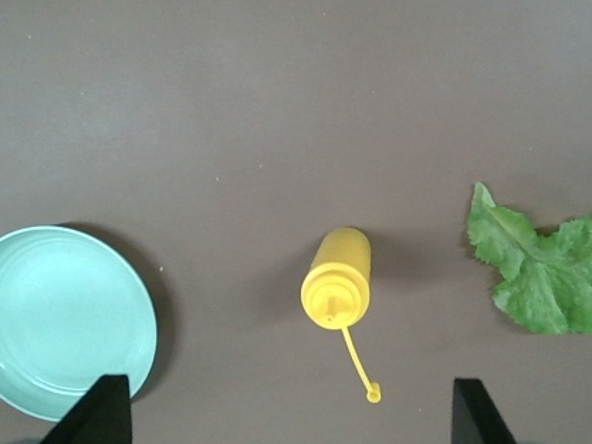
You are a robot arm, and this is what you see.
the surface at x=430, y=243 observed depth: 19.8 in.
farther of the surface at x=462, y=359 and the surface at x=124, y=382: The surface at x=462, y=359.
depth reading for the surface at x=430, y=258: 20.0 in.
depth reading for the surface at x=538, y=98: 18.3 in.
